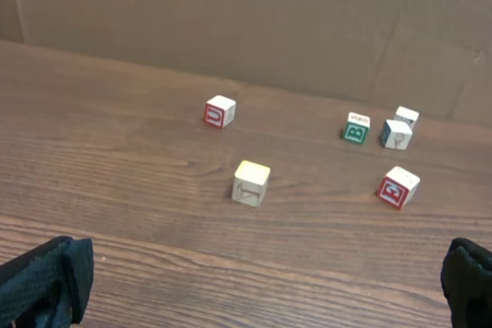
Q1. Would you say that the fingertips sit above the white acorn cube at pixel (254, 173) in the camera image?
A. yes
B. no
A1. B

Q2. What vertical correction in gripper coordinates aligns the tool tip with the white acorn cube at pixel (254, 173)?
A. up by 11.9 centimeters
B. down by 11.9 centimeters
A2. B

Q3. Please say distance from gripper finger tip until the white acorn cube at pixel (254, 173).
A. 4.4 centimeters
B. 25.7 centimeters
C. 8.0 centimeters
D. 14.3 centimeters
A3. B

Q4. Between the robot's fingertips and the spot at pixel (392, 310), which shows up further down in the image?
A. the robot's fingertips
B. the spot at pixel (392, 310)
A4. B

